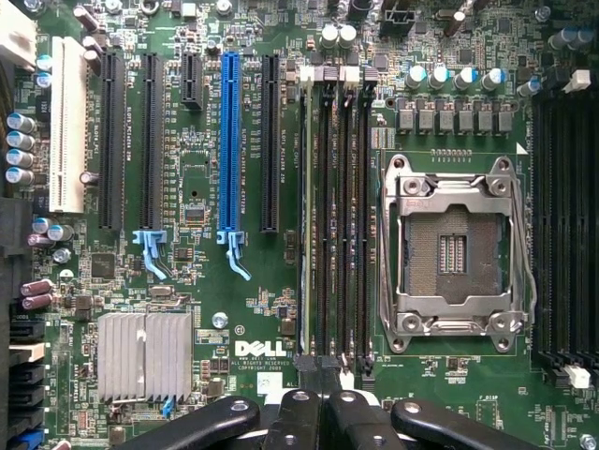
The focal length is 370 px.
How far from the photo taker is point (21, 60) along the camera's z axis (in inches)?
7.34

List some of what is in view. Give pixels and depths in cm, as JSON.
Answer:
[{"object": "blue slot strip", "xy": [230, 141], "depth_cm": 18.8}, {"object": "silver heatsink", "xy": [144, 355], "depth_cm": 18.5}, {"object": "ram", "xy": [306, 216], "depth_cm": 18.6}]

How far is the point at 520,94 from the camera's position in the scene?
198mm

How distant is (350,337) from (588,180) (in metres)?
0.154

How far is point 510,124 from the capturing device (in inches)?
7.56

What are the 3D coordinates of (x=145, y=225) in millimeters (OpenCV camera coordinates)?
(-77, -2, 186)

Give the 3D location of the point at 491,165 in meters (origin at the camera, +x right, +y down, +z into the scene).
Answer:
(0.104, -0.034, 0.197)

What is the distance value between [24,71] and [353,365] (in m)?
0.231

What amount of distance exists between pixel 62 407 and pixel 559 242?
277 mm

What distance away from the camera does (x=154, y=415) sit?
0.193 meters

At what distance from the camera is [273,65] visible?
0.188 m

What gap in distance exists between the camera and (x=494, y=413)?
0.642ft

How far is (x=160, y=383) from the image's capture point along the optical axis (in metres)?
0.186

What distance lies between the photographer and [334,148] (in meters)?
0.195

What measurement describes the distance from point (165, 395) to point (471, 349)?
162 mm
